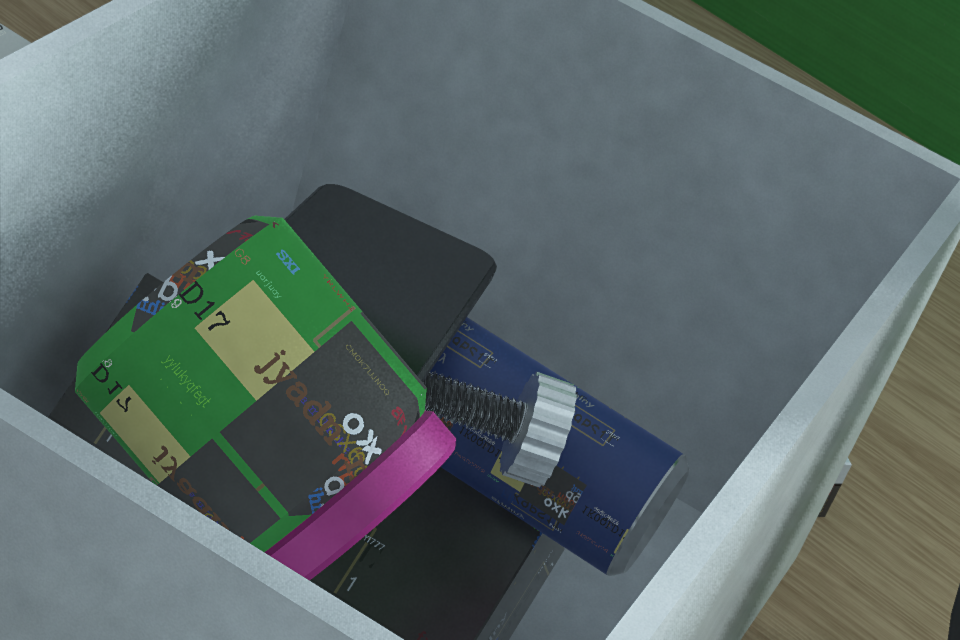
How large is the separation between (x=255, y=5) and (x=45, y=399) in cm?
18.6

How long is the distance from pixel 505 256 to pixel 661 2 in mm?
458

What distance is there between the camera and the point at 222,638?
0.59 meters

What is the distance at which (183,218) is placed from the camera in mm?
922

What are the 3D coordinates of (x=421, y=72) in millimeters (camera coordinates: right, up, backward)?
(-26, 112, -961)

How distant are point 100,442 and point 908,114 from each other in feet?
2.21

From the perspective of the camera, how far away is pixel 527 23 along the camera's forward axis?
3.028 ft

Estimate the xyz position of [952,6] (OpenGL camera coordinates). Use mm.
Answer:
(287, 190, -1292)

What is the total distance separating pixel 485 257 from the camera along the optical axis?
0.84 m

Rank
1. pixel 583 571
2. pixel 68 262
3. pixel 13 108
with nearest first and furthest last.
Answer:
pixel 13 108
pixel 68 262
pixel 583 571

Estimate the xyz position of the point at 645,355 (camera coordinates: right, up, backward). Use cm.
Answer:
(7.6, -1.6, -97.1)

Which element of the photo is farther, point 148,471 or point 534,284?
point 534,284

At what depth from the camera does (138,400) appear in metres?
0.62

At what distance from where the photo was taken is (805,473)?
79.1cm

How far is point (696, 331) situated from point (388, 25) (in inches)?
7.68

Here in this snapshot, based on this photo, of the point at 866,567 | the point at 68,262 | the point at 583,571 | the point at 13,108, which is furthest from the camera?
the point at 866,567

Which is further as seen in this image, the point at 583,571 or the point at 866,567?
the point at 866,567

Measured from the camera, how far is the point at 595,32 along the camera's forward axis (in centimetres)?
90.9

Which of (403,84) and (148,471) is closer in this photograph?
(148,471)

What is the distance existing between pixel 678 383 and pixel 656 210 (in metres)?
0.09

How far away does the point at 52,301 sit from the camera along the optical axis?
2.782 ft

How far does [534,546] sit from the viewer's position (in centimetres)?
81.1

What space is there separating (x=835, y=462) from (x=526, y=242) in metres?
0.18
